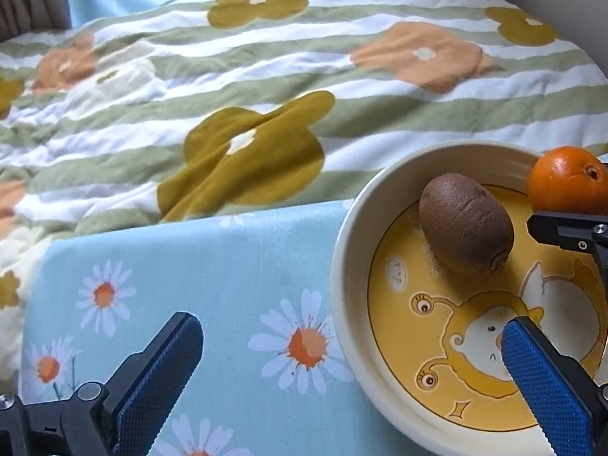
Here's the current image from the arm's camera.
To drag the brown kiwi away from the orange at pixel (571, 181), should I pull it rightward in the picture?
no
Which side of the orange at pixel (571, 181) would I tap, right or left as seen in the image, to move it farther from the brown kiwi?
left
